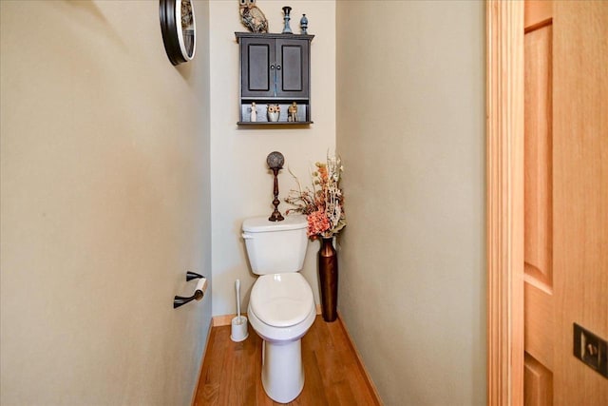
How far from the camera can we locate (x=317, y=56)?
2.04m

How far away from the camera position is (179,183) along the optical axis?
1.19 metres

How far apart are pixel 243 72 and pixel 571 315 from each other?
196 centimetres

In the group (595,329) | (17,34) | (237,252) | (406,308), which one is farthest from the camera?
(237,252)

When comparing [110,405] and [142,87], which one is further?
[142,87]

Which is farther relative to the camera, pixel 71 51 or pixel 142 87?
pixel 142 87

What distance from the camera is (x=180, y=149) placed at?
122cm

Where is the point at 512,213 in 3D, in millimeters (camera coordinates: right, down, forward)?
(472, 24, 611)

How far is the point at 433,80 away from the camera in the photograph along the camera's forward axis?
0.89m

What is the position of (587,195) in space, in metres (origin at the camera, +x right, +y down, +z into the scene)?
(0.51, -0.01, 0.49)

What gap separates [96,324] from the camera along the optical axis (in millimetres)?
556

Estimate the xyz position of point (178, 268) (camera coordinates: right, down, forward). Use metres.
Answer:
(-0.53, 0.28, 1.14)

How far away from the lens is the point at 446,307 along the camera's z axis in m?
0.86

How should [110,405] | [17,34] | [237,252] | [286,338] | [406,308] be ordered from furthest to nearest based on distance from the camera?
[237,252] > [286,338] > [406,308] > [110,405] > [17,34]

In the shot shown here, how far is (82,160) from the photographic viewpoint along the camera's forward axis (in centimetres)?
52

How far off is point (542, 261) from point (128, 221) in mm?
994

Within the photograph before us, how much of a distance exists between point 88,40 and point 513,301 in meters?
1.07

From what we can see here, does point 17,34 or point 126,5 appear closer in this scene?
point 17,34

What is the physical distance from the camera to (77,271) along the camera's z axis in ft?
1.64

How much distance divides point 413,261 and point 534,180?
53cm

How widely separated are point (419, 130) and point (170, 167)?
964 millimetres

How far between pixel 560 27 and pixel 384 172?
2.58 feet

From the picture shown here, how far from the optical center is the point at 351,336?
1787 millimetres
